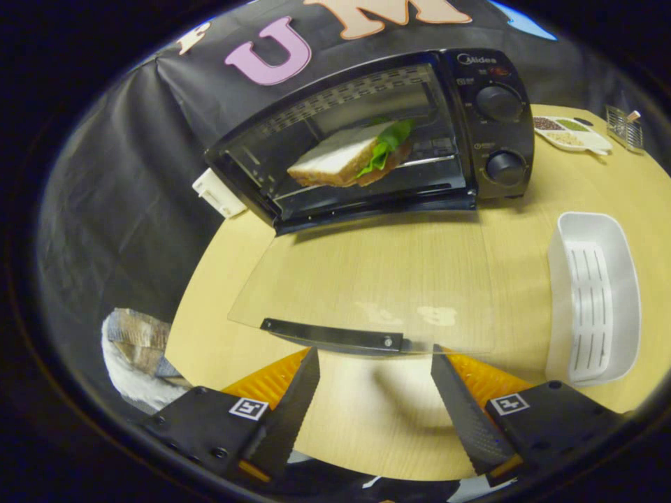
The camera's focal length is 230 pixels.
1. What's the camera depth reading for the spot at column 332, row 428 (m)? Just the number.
0.156
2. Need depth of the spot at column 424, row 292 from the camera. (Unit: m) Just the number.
0.202
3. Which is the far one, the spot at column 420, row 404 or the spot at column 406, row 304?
spot at column 406, row 304
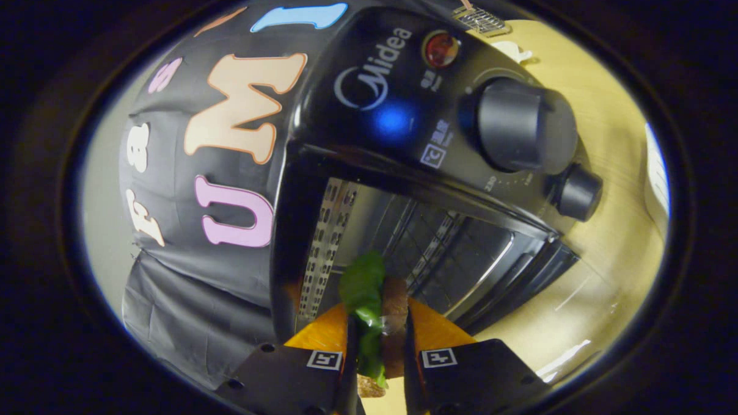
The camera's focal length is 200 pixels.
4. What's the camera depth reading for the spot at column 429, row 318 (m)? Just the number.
0.095
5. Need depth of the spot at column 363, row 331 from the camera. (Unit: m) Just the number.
0.092
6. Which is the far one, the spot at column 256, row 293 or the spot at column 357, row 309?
spot at column 256, row 293
